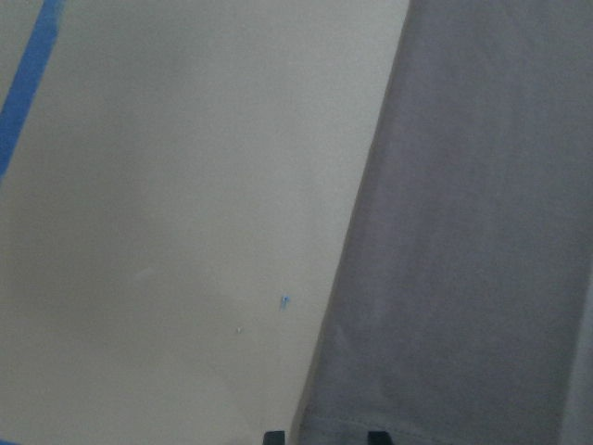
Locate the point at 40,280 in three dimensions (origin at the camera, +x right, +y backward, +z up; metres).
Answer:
(-0.100, -0.167, -0.022)

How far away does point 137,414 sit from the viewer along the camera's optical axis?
166 mm

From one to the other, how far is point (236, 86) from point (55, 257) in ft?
0.33

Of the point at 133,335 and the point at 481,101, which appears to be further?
the point at 481,101

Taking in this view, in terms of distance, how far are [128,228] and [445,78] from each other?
5.89 inches

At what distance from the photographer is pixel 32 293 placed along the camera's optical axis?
167 millimetres

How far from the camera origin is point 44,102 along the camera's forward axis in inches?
6.83

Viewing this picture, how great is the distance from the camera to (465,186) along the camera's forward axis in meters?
0.19

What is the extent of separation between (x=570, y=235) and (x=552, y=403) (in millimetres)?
73

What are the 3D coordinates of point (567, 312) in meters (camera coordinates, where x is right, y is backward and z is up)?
(0.118, -0.187, -0.038)

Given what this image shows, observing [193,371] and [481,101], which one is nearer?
[193,371]

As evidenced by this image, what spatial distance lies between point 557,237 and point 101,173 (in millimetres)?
195

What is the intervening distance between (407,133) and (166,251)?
0.371 ft

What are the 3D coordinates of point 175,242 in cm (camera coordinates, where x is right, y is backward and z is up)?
(-4.9, -17.3, -0.7)

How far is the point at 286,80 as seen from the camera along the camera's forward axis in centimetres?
18.4

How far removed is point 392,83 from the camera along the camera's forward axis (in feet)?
0.62

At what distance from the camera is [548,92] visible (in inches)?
7.66

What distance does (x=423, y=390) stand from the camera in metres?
0.18

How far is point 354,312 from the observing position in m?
0.18

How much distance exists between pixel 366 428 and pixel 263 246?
0.277 feet
